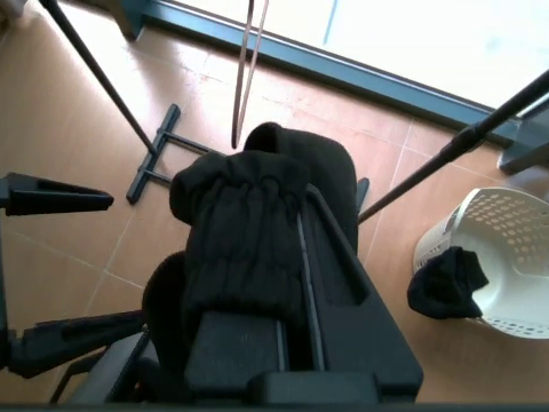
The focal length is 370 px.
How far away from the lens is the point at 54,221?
1.291 meters

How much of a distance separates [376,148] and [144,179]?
858 millimetres

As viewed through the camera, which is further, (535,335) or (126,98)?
(126,98)

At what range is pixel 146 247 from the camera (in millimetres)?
1283

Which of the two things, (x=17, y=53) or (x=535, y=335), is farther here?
(x=17, y=53)

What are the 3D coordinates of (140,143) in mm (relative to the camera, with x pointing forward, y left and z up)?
(1368, 506, 234)

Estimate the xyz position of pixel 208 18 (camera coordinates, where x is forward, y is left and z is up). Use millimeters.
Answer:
(1437, 258, 733)

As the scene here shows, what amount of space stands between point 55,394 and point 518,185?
1.684 meters

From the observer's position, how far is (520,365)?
1260mm

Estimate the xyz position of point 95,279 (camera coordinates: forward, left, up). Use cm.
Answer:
(125.2, 62.4, -25.8)

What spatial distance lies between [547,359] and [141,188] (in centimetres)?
149.9

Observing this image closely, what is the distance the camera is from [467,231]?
4.283ft

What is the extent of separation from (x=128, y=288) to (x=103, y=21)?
109.4 cm

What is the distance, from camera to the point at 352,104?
1.430 m

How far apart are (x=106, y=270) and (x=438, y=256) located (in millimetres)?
1053

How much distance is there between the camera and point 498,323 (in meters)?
1.152

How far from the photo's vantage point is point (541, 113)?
1266 millimetres

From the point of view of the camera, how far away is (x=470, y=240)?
131.5cm

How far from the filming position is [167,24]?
1.448m

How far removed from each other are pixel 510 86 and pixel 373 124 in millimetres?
460

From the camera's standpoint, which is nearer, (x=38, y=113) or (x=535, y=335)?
(x=535, y=335)
